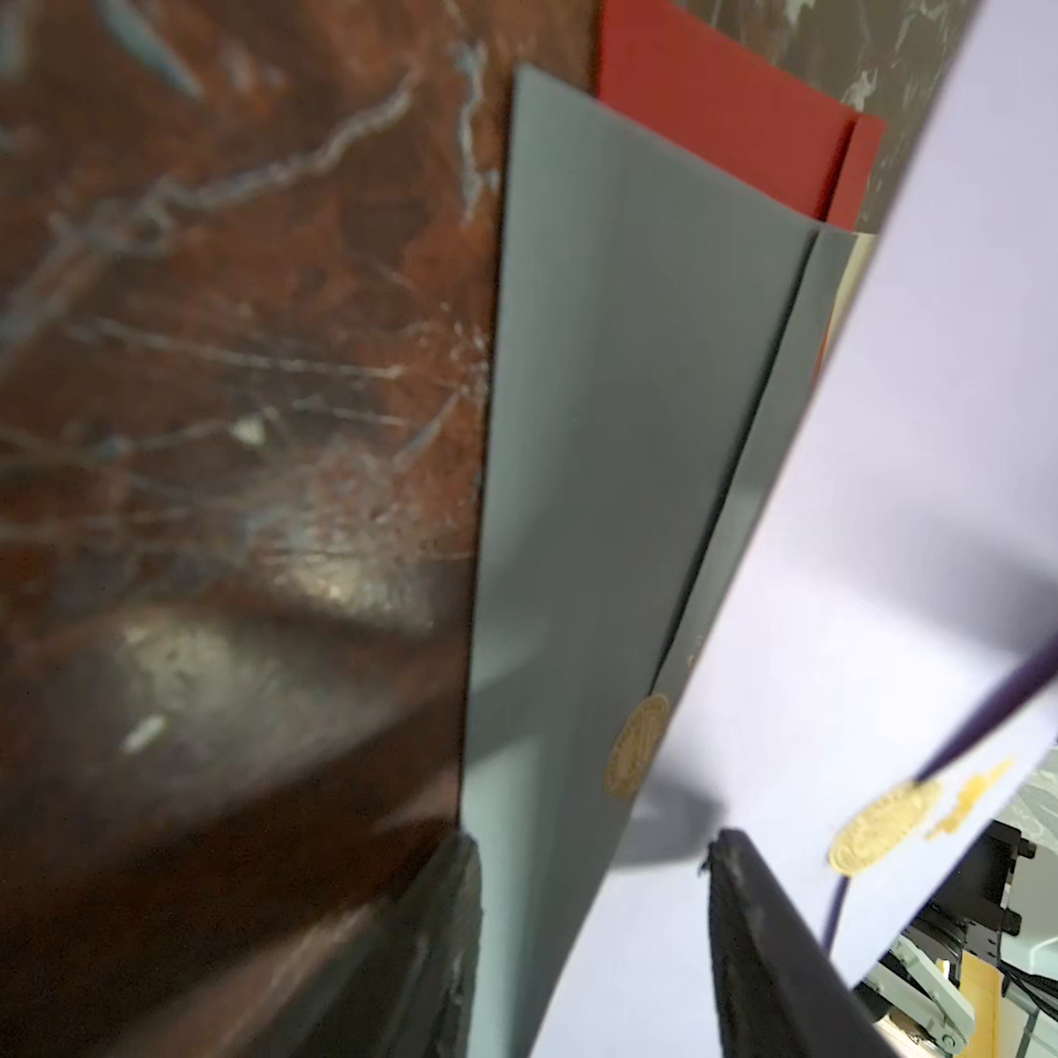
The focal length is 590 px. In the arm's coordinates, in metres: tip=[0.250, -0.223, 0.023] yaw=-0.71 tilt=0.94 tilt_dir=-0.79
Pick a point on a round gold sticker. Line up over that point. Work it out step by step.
Round gold sticker: at (891, 817)
Where the gripper would land: (520, 807)
Error right in the picture ~ 0.052 m
Error up in the picture ~ -0.020 m
Picture right, in the arm's axes = (cos(yaw), sin(yaw)) = (cos(-0.71), sin(-0.71)) = (0.758, -0.652)
Picture up, in the arm's axes = (-sin(yaw), cos(yaw)) = (0.652, 0.758)
Move = error right * picture right + error up * picture up = 0.052 * (0.758, -0.652) + (-0.020) * (0.652, 0.758) = (0.026, -0.049) m
New position = tip + move = (0.250, -0.223) + (0.026, -0.049) = (0.276, -0.272) m
Distance to move = sqrt(0.026**2 + (-0.049)**2) = 0.055 m
Lined up before moving (within 0.02 m)? 0.055 >= 0.02, so no
